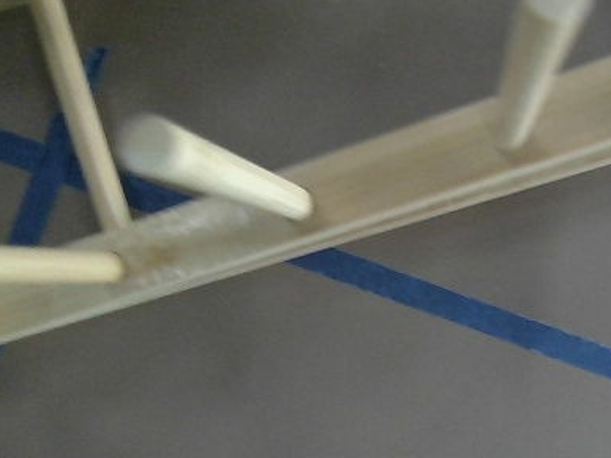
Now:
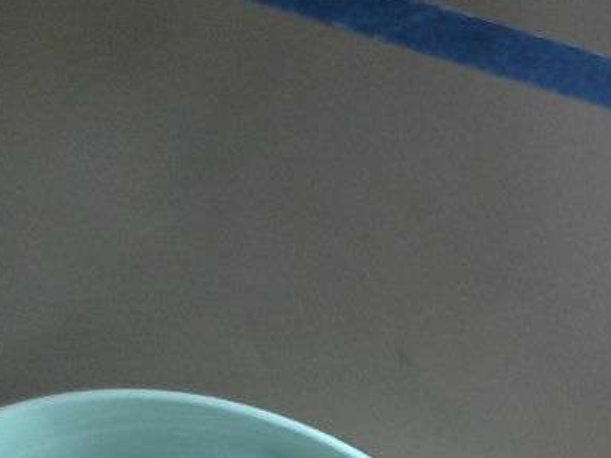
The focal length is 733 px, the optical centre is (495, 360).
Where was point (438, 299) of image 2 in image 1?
out of view
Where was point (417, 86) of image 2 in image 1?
[570, 381]
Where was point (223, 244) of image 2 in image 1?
out of view
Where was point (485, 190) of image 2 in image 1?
[609, 447]
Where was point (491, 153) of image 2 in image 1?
out of view
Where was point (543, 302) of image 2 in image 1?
out of view
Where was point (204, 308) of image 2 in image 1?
out of view
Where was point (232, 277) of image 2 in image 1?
out of view
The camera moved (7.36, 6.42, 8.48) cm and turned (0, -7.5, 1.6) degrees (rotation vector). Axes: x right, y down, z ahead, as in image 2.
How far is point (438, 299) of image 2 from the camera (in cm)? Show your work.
Same point in image 1: out of view, so can't triangulate
Estimated depth ≈ 15.9 cm
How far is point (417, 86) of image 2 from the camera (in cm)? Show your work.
Same point in image 1: (570, 381)
Lens distortion: small
Corrected for the turn = (570, 381) rotated by (0, 7.5, -1.6) degrees = (669, 378)
Shift in y = 378 - 86 = 292 px
Pixels from centre = 378 - 360 = 18 px
Depth = (focal length · move down - pixels from centre · move ahead) / shift = (733 · 6.42 - 18 · 8.48) / 292 = (4705.86 - 152.64) / 292 = 4553.22 / 292 = 15.6 cm
